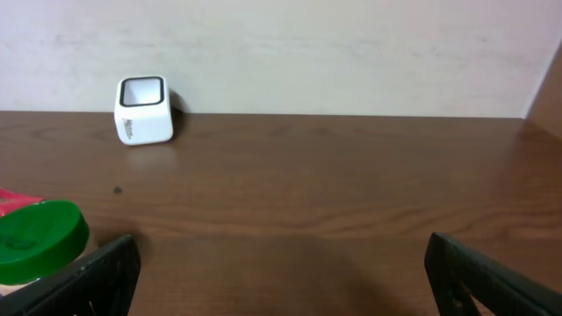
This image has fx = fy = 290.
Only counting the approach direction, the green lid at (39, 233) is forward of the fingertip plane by 9.2 centimeters.
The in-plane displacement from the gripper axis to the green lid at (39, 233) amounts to 17.6 centimeters left and 6.6 centimeters down.
